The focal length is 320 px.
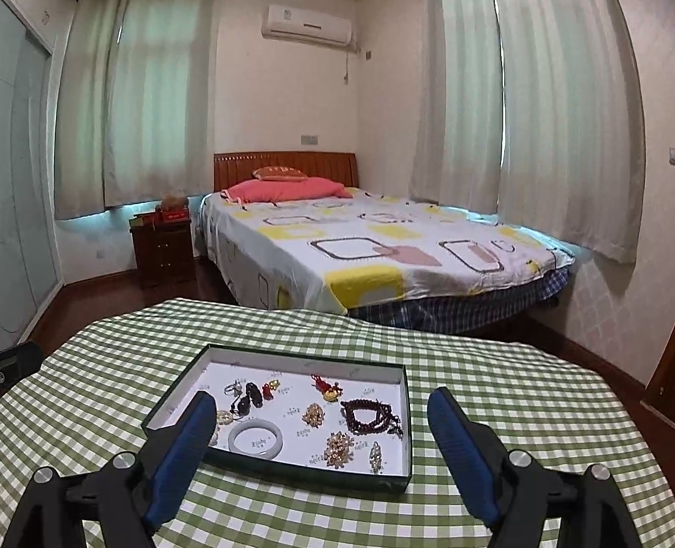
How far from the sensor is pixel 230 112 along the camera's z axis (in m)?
2.361

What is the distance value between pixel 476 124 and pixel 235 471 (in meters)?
2.082

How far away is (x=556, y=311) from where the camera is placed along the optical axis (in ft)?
4.891

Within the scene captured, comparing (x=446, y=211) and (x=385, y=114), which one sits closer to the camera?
(x=446, y=211)

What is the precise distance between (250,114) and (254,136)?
0.208 metres

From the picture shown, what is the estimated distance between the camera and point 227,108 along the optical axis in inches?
92.02

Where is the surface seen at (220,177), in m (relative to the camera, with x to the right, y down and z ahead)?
(-0.948, -0.819, 2.425)

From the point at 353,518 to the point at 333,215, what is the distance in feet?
4.779

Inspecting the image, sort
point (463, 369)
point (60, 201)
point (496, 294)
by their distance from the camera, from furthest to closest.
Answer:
point (60, 201)
point (496, 294)
point (463, 369)

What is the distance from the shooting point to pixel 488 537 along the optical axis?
21.6 cm

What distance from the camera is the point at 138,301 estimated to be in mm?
1848

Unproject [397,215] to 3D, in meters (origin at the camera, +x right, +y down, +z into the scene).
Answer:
(0.331, -0.331, 1.724)

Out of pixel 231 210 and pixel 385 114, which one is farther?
pixel 385 114

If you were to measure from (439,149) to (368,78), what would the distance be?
49.49 inches

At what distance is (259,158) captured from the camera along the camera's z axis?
2565 mm

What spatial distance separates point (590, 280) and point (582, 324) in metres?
0.247

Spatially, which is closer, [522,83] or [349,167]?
[522,83]

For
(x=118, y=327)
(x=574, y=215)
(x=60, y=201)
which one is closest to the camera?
(x=118, y=327)

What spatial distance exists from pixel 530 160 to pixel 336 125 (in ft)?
6.461

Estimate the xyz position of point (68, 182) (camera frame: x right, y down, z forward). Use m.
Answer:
(-2.030, -0.791, 1.712)

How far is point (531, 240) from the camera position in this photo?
4.762ft

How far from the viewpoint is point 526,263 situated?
3.932 ft

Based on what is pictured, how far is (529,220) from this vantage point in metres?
1.533
